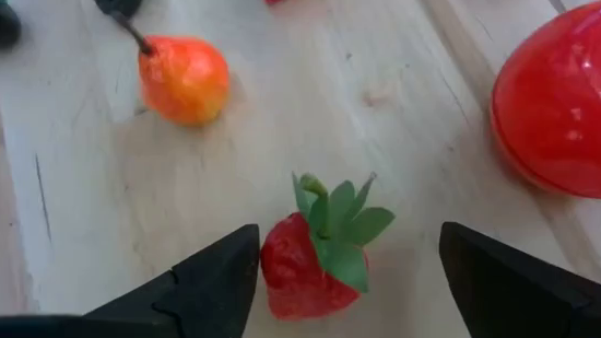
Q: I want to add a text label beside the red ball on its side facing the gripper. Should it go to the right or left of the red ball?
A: Left.
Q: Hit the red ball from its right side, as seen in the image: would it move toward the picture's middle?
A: Yes.
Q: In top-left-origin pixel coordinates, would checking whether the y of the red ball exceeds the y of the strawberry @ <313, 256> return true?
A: No.
